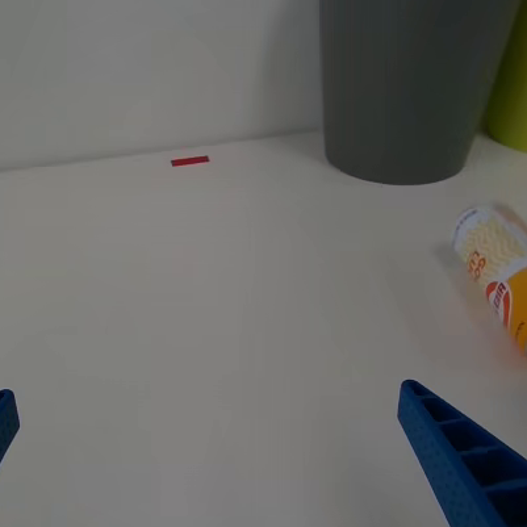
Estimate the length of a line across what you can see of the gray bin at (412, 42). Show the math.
Actual size ~ 16.6 cm
Opposite edges: (323, 54), (504, 48)
Size in the image = sqrt((504 - 323)**2 + (54 - 48)**2) = 181 px
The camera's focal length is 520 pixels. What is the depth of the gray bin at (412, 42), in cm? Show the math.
Distance from the camera = focal length * actual size / size in the image = 520 * 16.6 / 181 = 47.7 cm
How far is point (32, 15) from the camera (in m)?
0.542
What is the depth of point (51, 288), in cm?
43.0
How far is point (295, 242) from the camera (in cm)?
46.6
